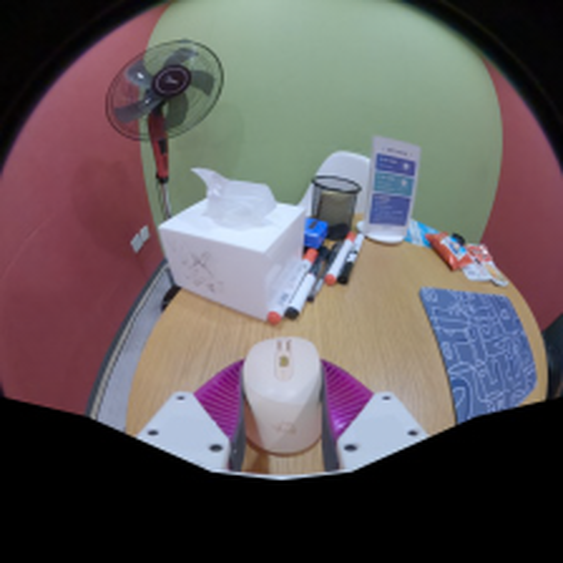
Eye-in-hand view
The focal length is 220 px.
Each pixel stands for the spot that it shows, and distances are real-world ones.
Query: How far is the spot at pixel 297,172 from the spot at pixel 343,265? A rough figure will do. Tell me briefly.
Result: Roughly 92 centimetres in a straight line.
Query: How far is the spot at pixel 388,270 from the spot at pixel 297,267? A rough figure will do. Tell me briefly.
Result: Roughly 15 centimetres in a straight line.
Query: How far is the spot at pixel 235,358 from the spot at pixel 292,393? A rough figure will do. Tell me briefly.
Result: Roughly 11 centimetres in a straight line.
Query: Report the depth value at the spot at pixel 297,267. A rough figure will do. Tell me briefly.
Result: Roughly 30 centimetres from the viewpoint.
Query: Is the spot at pixel 292,393 nearer the camera than the spot at pixel 297,172, or is it the reverse? Tell me briefly.
Result: The closer one is the spot at pixel 292,393.
Query: Find how much deeper the spot at pixel 343,265 is than the spot at pixel 290,227 in this image. A rough figure will do. Tell me briefly.
Result: Approximately 8 centimetres.
